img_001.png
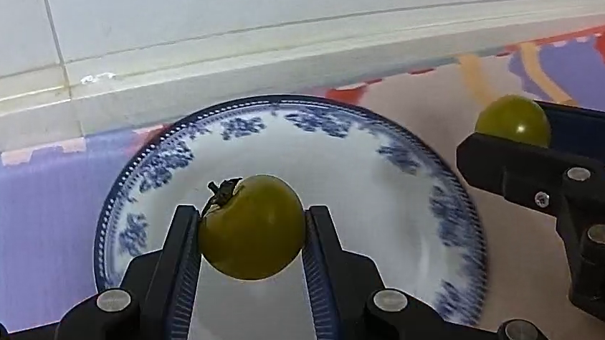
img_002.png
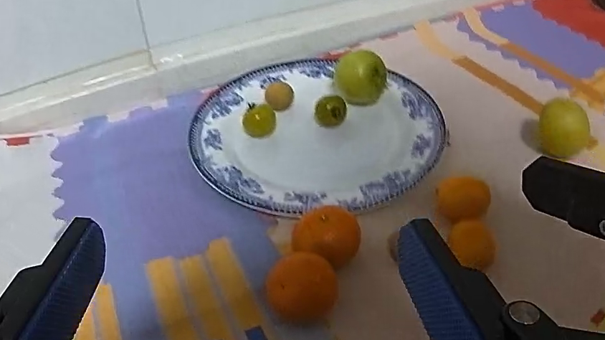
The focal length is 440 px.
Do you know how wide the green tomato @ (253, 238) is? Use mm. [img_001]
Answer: 28
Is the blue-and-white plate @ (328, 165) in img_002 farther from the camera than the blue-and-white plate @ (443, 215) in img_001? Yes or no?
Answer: Yes
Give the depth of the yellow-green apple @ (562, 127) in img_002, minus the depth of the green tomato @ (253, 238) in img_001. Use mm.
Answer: 181
